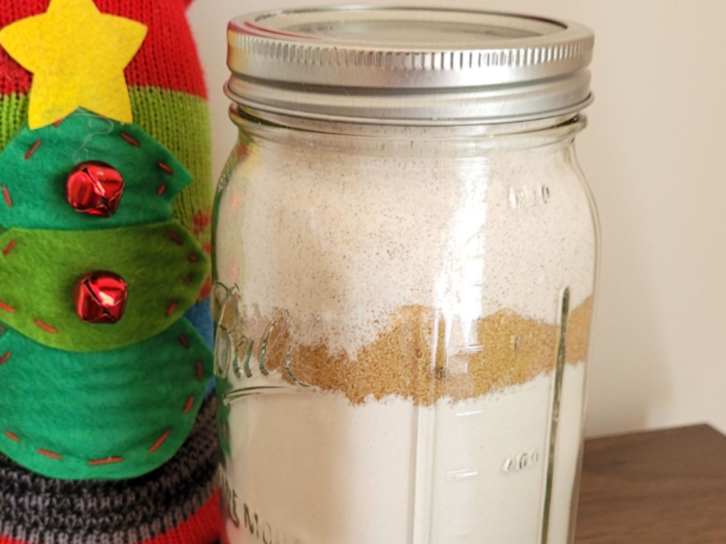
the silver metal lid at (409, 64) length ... 8.6 cm
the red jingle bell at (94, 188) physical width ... 1.5 cm
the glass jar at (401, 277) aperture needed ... 9.4 cm
